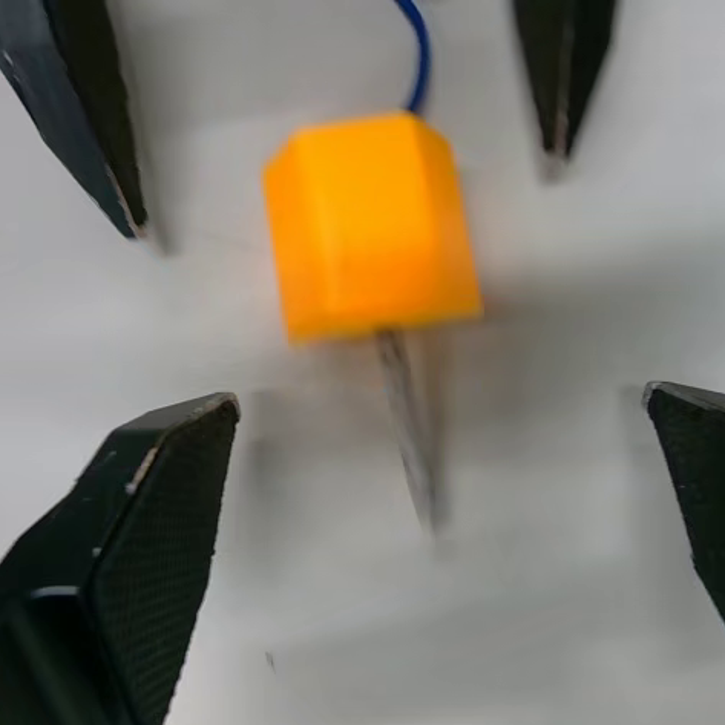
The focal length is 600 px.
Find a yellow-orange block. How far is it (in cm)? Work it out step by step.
Position in the image: (364, 195)
Edges: (351, 119), (385, 327)
Size in the image = sqrt((385 - 351)^2 + (327 - 119)^2) = 211 px
True size: about 3.2 cm
Distance = focal length * true size / size in the image = 600 * 3.2 / 211 = 9.1 cm
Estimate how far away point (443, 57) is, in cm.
11.0
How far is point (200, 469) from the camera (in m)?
0.08
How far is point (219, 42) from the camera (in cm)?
11.1
